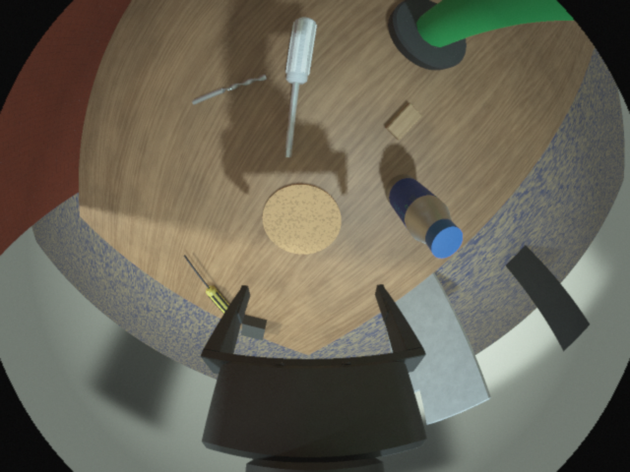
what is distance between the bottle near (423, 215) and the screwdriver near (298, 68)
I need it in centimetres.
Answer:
That's roughly 17.3 cm.
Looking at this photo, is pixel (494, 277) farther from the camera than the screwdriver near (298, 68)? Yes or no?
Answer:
yes
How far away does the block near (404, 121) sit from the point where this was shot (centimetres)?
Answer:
18.4 cm or so.
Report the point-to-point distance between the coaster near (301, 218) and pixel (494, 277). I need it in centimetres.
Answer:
approx 236.1 cm
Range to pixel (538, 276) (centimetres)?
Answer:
Around 110.6 cm.
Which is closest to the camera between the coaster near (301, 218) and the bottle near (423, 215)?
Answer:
The bottle is closest.
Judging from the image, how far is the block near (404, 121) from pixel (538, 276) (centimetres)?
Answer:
Roughly 222.0 cm in a straight line.
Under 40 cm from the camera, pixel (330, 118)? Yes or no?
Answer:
yes
